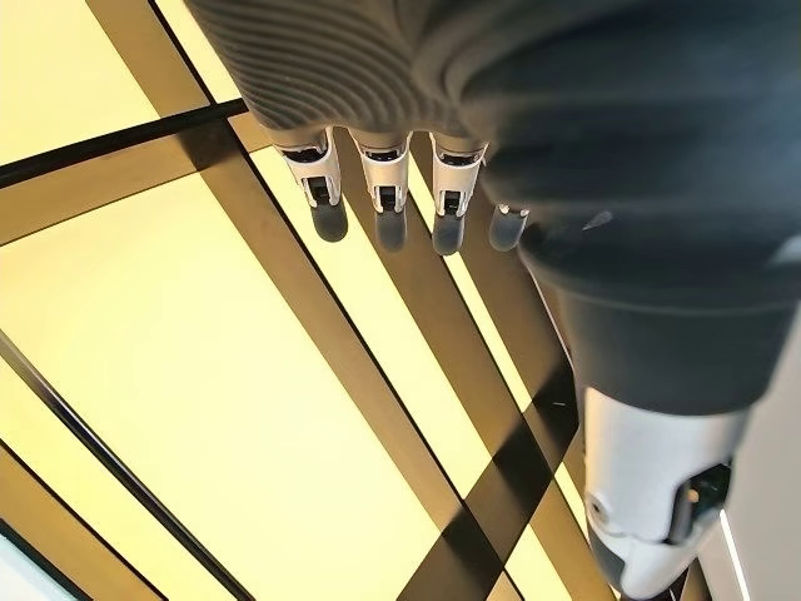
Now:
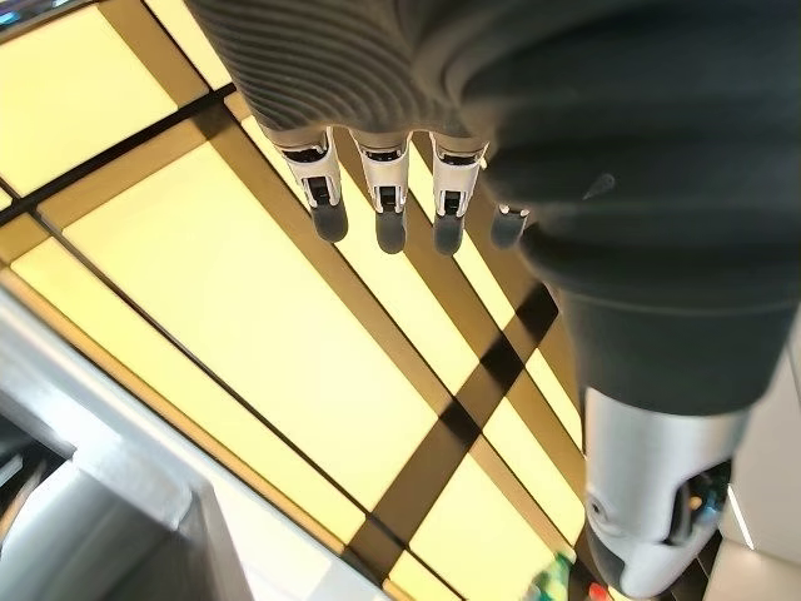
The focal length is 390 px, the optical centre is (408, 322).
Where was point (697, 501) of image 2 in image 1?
on the gripper
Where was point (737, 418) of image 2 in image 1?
on the gripper
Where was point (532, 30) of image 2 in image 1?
on the gripper
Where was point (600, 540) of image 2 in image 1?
on the gripper
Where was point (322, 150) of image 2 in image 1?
on the gripper
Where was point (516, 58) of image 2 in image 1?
on the gripper
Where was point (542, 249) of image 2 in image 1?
on the gripper
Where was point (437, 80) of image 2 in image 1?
on the gripper
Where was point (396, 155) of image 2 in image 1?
on the gripper
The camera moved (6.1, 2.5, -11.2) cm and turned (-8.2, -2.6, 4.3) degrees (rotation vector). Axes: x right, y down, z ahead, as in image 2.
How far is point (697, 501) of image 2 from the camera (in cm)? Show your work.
Same point in image 1: it moves with the camera, so can't triangulate
Depth ≈ 7.4 cm
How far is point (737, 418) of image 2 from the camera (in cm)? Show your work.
Same point in image 1: it moves with the camera, so can't triangulate
Depth ≈ 6.5 cm
